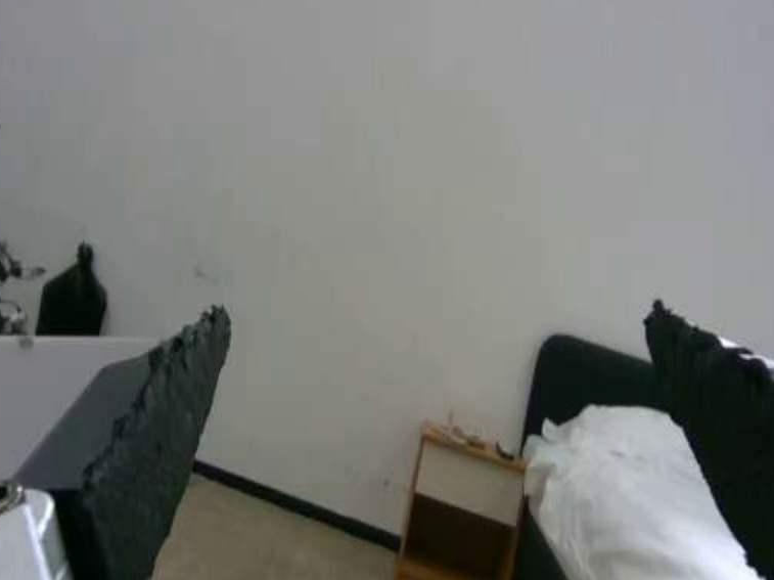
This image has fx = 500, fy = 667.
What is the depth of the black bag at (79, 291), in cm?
219.4
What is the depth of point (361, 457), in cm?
212.7
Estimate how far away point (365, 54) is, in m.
2.098
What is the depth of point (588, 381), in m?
2.005
